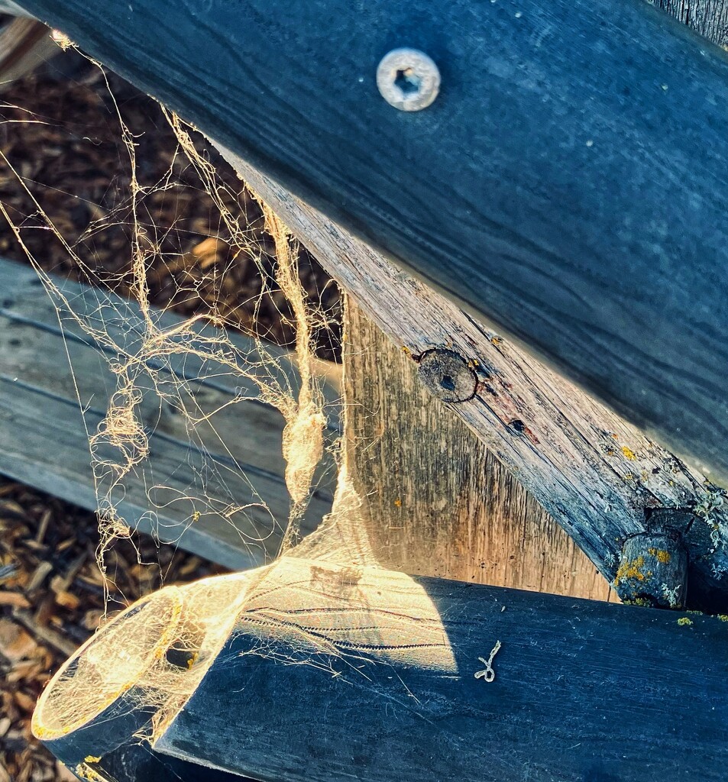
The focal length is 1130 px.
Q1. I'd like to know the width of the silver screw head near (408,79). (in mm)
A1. 13 mm

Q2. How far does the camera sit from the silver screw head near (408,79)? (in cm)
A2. 21.7 cm

